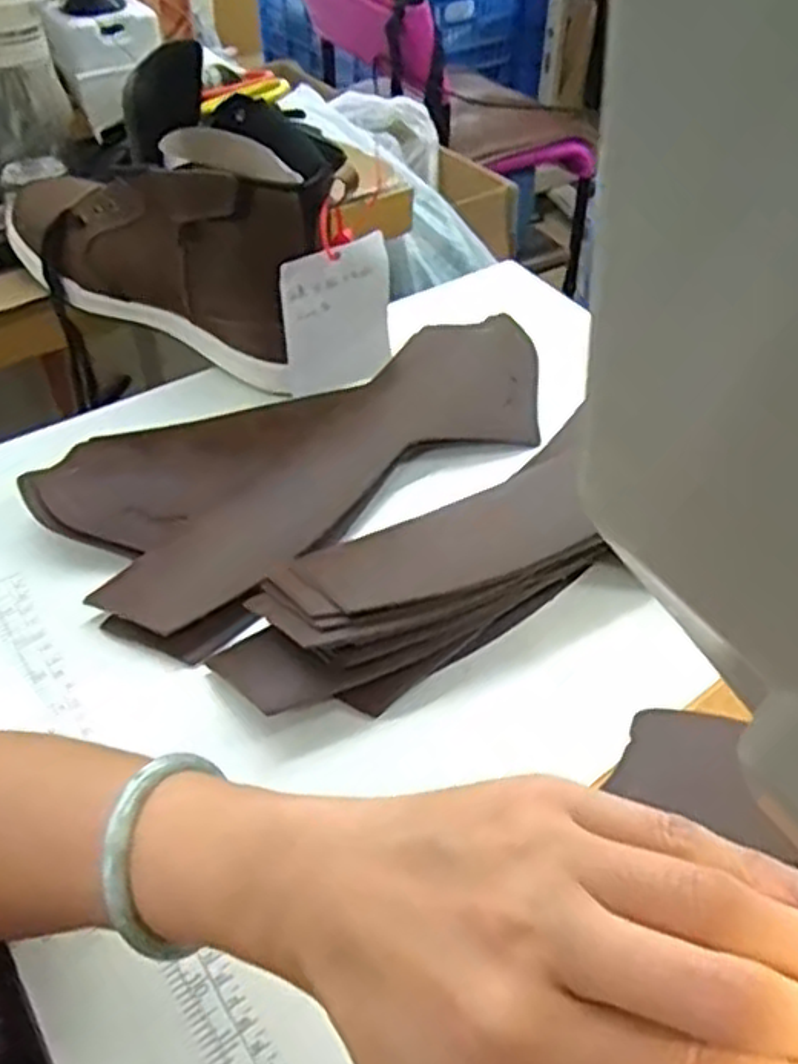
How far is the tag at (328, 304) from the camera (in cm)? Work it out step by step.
Edges: (335, 247), (335, 390)
Physical size ≈ 9.4 cm
Size in the image = 390 - 247 = 143 px
Focal length ≈ 900 px
Distance from the camera = focal length · physical size / size in the image = 900 · 9.4 / 143 = 59.2 cm
